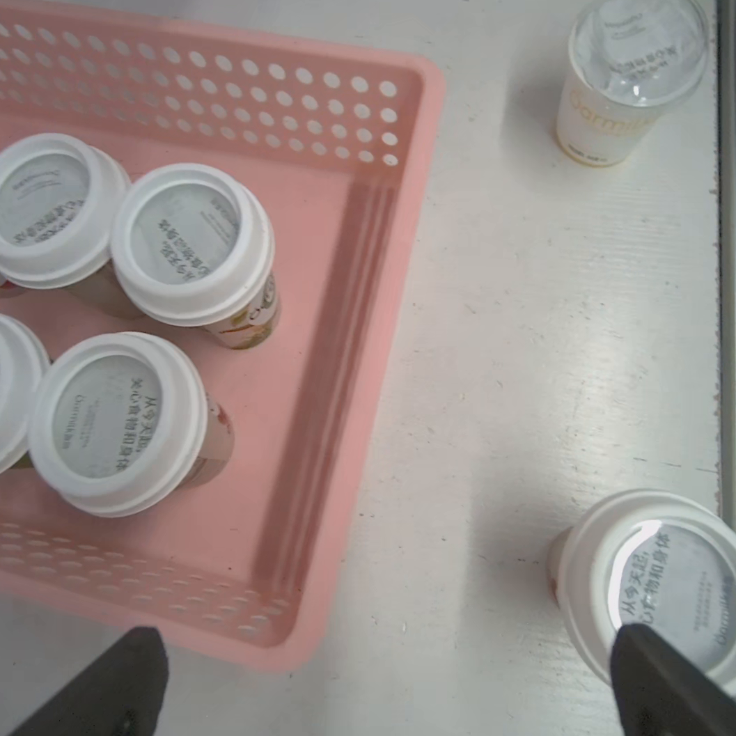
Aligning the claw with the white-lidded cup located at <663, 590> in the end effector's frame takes 11.2 centimetres to the right and 6.0 centimetres down.
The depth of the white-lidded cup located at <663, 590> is 17.6 centimetres.
